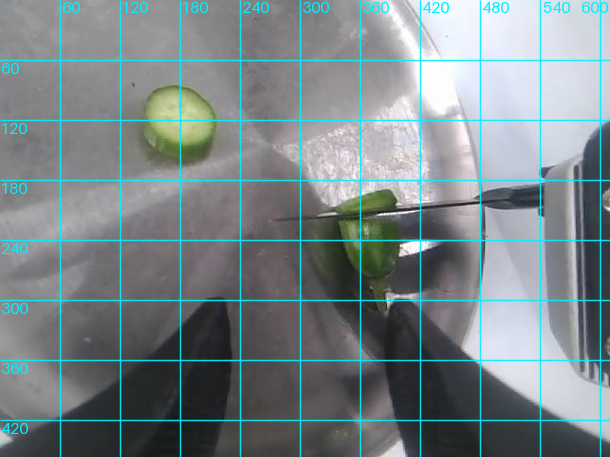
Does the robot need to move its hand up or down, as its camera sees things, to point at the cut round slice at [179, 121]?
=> Up from the camera's view.
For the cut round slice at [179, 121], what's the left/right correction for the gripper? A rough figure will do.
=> My estimate is 2 in to the left.
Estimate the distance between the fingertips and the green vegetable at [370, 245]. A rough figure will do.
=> approx 3 in
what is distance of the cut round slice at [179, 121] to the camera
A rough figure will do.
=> I'd estimate 6 in.
